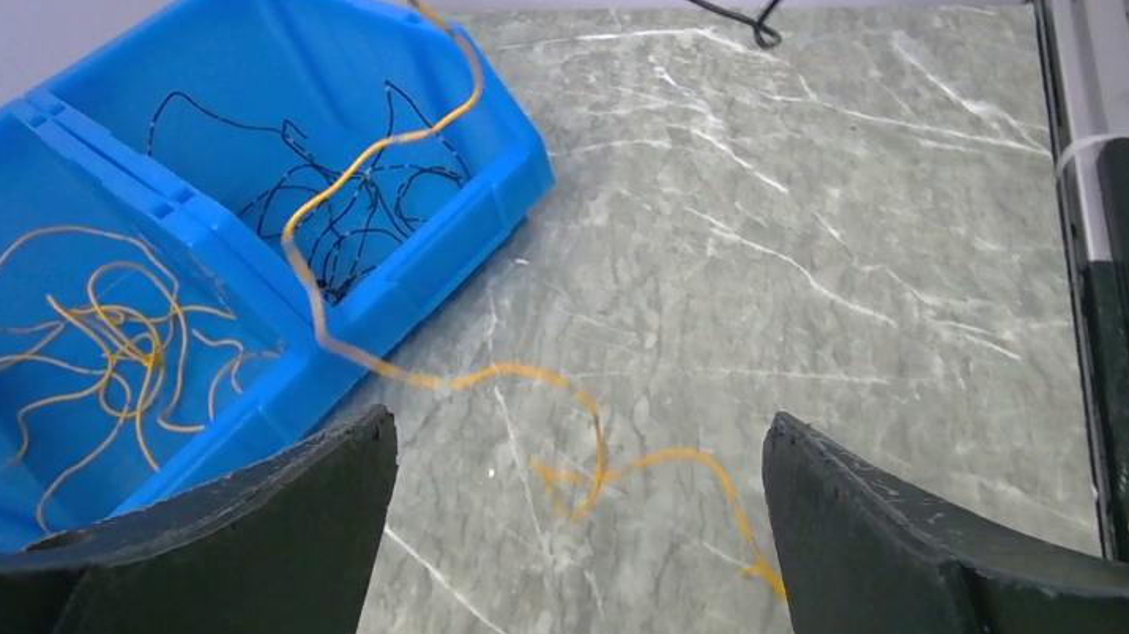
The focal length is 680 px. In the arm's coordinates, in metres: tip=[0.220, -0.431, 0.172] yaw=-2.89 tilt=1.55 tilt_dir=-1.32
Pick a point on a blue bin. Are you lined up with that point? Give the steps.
Blue bin: at (221, 111)
Going straight down, the gripper lands at: (659, 623)
Offset right in the picture ~ -0.263 m
Offset up in the picture ~ 0.307 m
Picture right, in the arm's axes = (cos(yaw), sin(yaw)) = (cos(-2.89), sin(-2.89)) = (-0.969, -0.249)
Picture up, in the arm's axes = (-sin(yaw), cos(yaw)) = (0.249, -0.969)
Move = offset right * picture right + offset up * picture up = -0.263 * (-0.969, -0.249) + 0.307 * (0.249, -0.969) = (0.331, -0.232) m
New position = tip + move = (0.220, -0.431) + (0.331, -0.232) = (0.551, -0.663) m
Length of the move = sqrt(0.331**2 + (-0.232)**2) = 0.404 m
Lined up (within 0.02 m)? 0.404 >= 0.02, so no
